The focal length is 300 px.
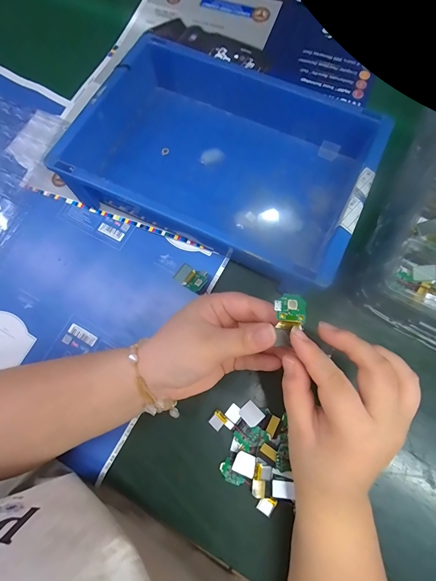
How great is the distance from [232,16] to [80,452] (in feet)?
2.050

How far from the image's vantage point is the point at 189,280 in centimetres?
32.3

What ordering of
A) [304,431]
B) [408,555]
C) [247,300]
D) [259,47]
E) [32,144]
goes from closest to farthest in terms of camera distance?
[304,431] → [247,300] → [408,555] → [32,144] → [259,47]

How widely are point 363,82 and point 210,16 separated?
0.257 m

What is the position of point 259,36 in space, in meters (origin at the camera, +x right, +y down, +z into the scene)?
(0.063, -0.383, 0.446)

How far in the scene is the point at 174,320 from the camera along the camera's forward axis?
0.248 meters

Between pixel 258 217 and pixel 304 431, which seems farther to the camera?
pixel 258 217

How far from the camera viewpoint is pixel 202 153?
358 millimetres

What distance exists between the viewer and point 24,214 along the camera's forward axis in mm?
359

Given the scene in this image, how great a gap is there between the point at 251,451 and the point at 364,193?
0.270 metres

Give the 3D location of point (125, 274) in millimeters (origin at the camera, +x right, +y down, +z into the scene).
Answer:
(-107, -18, 342)

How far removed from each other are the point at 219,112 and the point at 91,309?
0.297 m

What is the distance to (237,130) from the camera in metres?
0.373

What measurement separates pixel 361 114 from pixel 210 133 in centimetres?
17.0

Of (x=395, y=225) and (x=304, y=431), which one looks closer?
(x=304, y=431)

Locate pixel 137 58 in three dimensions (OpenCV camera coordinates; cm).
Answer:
(-9.4, -27.1, 34.6)

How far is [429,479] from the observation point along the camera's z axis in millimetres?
278

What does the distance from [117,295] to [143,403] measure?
137mm

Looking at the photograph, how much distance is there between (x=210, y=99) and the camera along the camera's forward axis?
38.0cm

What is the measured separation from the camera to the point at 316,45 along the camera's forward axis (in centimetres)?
43.5

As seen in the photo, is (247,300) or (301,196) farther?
(301,196)

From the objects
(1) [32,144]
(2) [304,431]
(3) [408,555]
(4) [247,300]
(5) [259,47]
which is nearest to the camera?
(2) [304,431]

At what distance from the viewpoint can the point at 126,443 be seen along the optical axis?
298mm
